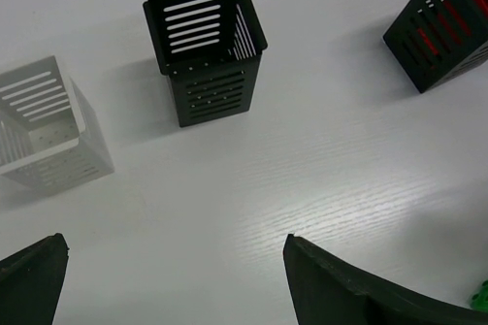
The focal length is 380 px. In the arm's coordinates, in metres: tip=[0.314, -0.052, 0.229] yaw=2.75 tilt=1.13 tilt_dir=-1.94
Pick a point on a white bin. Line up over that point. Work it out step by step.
White bin: pixel (42, 141)
Spot straight below the gripper: (197, 276)
Offset right in the image ~ -0.160 m
Offset up in the image ~ 0.141 m
Image right, in the arm's axes = (cos(yaw), sin(yaw)) = (cos(2.75), sin(2.75)) = (-0.924, 0.382)
Image up, in the arm's axes = (-sin(yaw), cos(yaw)) = (-0.382, -0.924)
Move = offset right * image right + offset up * image up = -0.160 * (-0.924, 0.382) + 0.141 * (-0.382, -0.924) = (0.094, -0.191) m
Target = tip + move = (0.314, -0.052) + (0.094, -0.191) = (0.408, -0.243) m
Length of the move = sqrt(0.094**2 + (-0.191)**2) = 0.213 m
Lined up before the move (within 0.02 m)? 0.213 >= 0.02, so no
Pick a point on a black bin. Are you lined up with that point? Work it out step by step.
Black bin: pixel (442, 36)
Spot straight below the gripper: (197, 276)
Offset right in the image ~ 0.224 m
Offset up in the image ~ 0.201 m
Image right, in the arm's axes = (cos(yaw), sin(yaw)) = (cos(2.75), sin(2.75)) = (-0.924, 0.382)
Image up, in the arm's axes = (-sin(yaw), cos(yaw)) = (-0.382, -0.924)
Move = offset right * image right + offset up * image up = 0.224 * (-0.924, 0.382) + 0.201 * (-0.382, -0.924) = (-0.284, -0.100) m
Target = tip + move = (0.314, -0.052) + (-0.284, -0.100) = (0.030, -0.152) m
Length of the move = sqrt((-0.284)**2 + (-0.100)**2) = 0.301 m
Lined up (within 0.02 m)? 0.301 >= 0.02, so no
